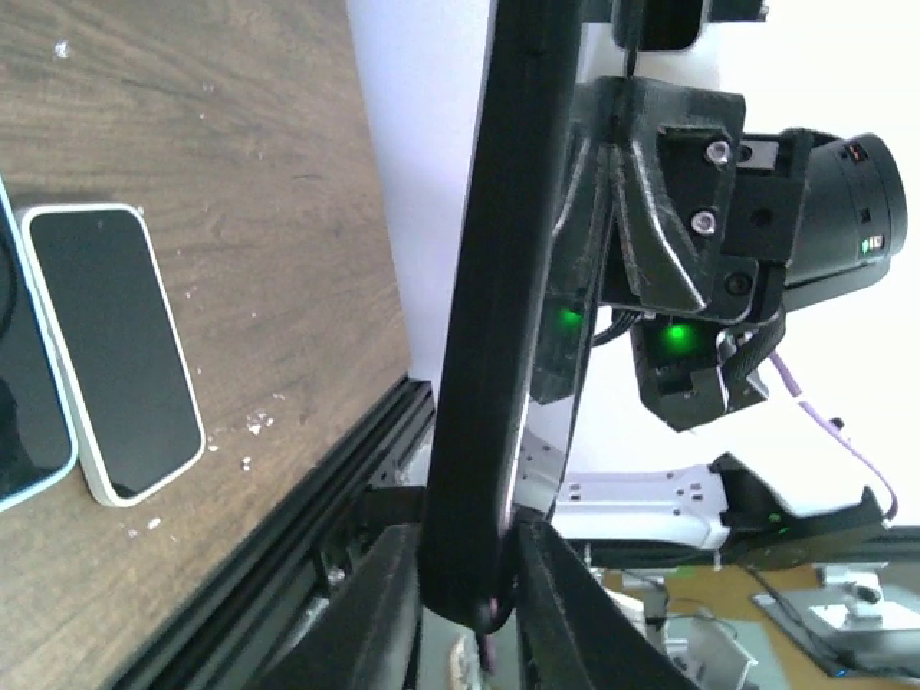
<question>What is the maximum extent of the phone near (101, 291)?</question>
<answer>around 15.2cm</answer>
